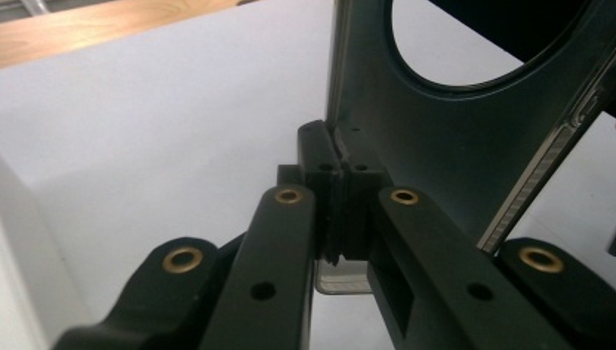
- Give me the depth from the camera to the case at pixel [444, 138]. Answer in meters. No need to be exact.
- The case at pixel [444, 138] lies at roughly 0.13 meters from the camera.
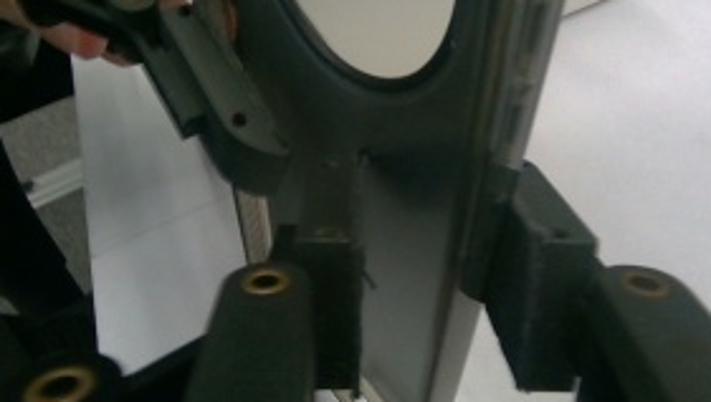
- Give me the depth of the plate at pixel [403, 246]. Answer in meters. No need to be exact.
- The plate at pixel [403, 246] lies at roughly 0.10 meters from the camera.
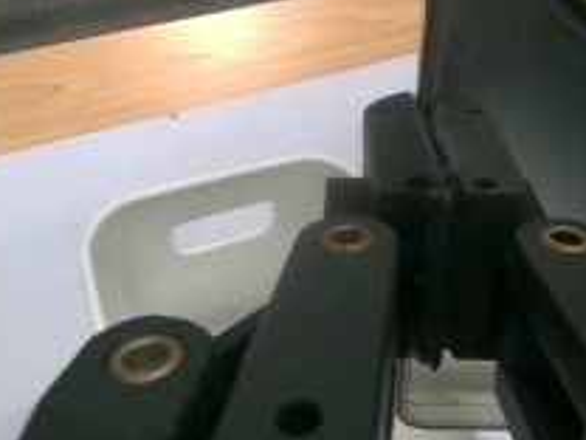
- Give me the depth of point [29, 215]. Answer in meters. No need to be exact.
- Point [29, 215] lies at roughly 0.32 meters from the camera.
